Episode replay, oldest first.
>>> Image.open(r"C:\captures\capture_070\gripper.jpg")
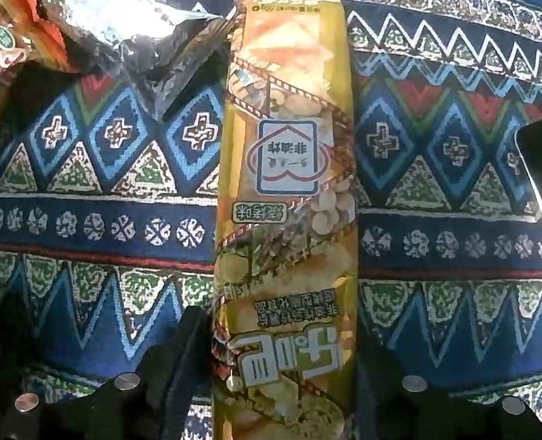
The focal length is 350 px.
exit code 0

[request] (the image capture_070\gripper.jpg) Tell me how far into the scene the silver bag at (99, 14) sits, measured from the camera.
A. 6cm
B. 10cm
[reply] B.
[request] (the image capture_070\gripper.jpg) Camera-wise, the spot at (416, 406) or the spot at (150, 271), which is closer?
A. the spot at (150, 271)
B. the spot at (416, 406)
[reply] B.
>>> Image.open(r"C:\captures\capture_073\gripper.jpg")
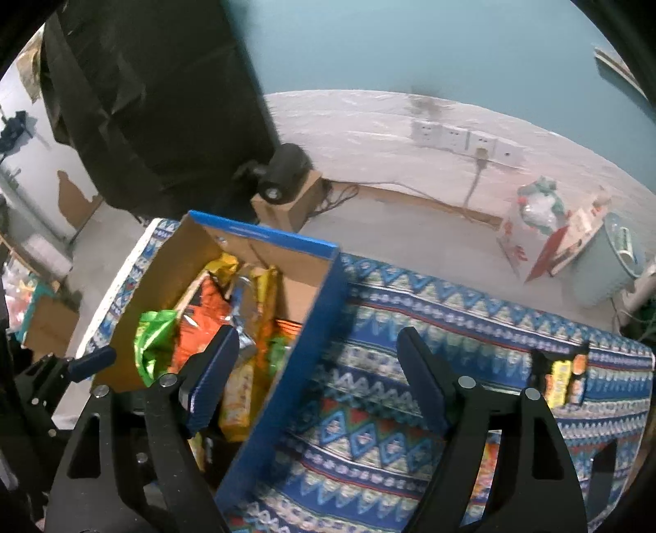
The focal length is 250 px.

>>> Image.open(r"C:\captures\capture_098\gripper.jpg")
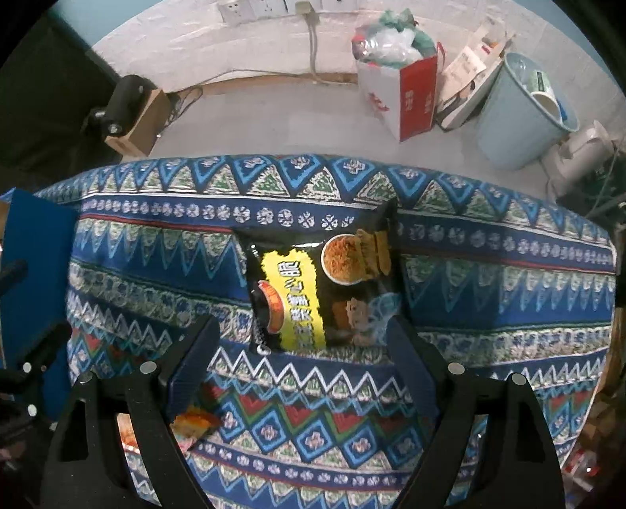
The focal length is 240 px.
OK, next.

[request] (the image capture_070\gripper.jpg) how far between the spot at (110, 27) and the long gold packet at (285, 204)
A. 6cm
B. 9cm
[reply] B.
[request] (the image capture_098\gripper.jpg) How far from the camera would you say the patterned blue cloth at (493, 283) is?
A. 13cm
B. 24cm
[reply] A.
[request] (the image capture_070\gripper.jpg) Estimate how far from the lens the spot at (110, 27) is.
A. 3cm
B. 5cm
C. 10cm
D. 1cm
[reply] C.
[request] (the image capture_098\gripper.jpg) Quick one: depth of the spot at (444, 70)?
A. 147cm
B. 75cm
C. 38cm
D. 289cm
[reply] C.
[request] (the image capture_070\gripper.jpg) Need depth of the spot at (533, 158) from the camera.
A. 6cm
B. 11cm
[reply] B.
